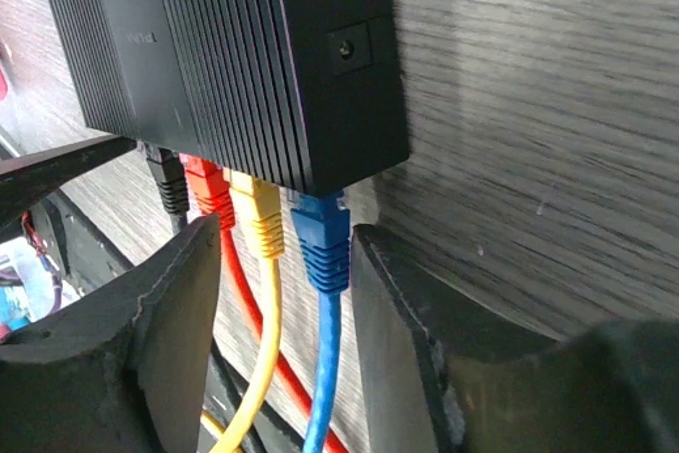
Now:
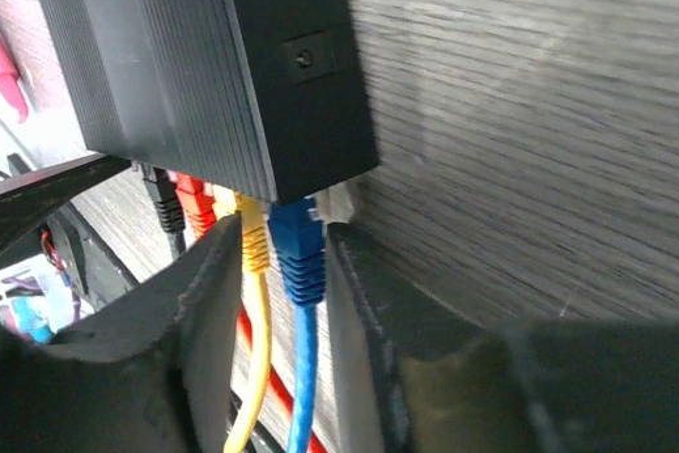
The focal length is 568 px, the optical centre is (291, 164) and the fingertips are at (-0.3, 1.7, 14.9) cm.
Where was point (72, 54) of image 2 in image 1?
[76, 29]
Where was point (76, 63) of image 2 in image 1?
[81, 38]
